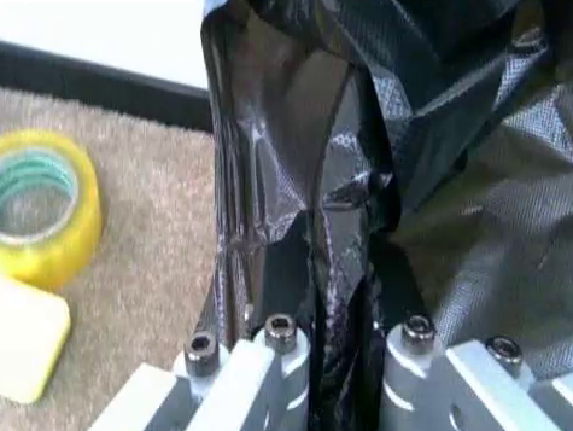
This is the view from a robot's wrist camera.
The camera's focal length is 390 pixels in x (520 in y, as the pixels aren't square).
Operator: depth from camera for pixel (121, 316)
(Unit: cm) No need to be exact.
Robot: 39 cm.
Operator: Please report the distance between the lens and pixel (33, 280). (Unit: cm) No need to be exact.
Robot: 36 cm.
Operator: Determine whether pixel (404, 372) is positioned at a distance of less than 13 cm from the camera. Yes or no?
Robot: Yes.
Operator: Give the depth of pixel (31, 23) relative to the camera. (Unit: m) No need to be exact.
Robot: 0.42 m.
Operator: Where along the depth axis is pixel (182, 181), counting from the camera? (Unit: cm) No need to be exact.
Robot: 48 cm.
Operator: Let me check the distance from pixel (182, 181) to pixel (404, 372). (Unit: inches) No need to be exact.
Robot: 17 in.
